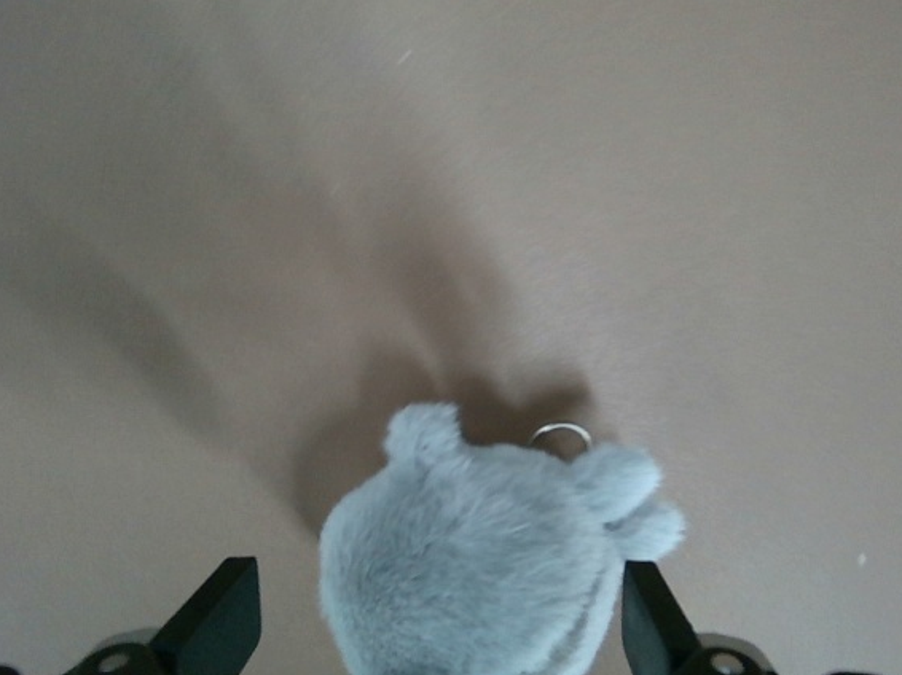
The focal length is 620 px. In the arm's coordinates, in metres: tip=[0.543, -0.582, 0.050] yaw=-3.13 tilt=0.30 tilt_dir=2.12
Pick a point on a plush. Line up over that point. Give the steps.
Plush: at (475, 585)
Spot straight below the gripper: (441, 595)
Error right in the picture ≈ 0.009 m
Error up in the picture ≈ 0.007 m
Picture right, in the arm's axes = (cos(yaw), sin(yaw)) = (cos(-3.13), sin(-3.13)) = (-1.000, -0.012)
Picture up, in the arm's axes = (-sin(yaw), cos(yaw)) = (0.012, -1.000)
Move = error right × picture right + error up × picture up = 0.009 × (-1.000, -0.012) + 0.007 × (0.012, -1.000) = (-0.009, -0.007) m
Goal = tip + move = (0.543, -0.582) + (-0.009, -0.007) = (0.534, -0.589) m
Length of the move = √((-0.009)² + (-0.007)²) = 0.011 m
Lined up already (within 0.02 m)? 0.011 < 0.02, so yes
